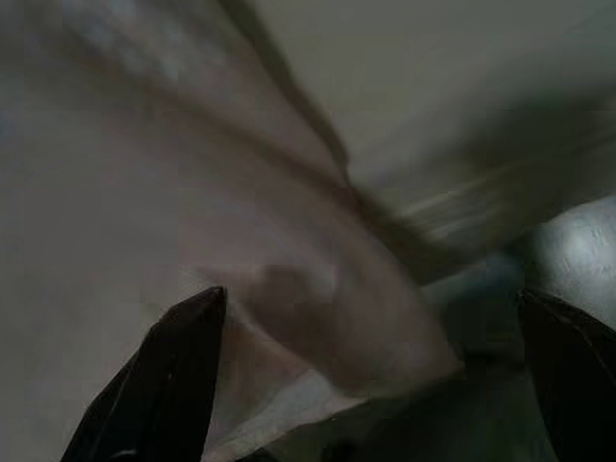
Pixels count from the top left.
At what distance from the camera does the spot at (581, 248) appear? ~60.5 centimeters.
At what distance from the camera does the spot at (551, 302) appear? ~9.9 centimeters.
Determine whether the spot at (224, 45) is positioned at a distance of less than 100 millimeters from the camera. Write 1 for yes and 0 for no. 0
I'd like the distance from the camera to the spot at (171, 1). ~18.1 centimeters.
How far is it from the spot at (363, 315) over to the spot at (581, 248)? ~56.9 centimeters.
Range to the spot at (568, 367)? ~8.7 centimeters.
